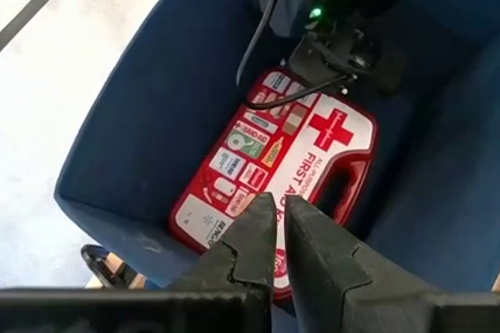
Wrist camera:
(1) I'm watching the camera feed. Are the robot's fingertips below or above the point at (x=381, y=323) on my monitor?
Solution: above
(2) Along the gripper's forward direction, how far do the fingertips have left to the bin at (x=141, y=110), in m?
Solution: 0.224 m
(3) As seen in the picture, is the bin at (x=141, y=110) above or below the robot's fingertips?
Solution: above
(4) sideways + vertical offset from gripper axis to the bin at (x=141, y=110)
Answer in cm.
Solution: 10.4 cm to the left, 2.6 cm down
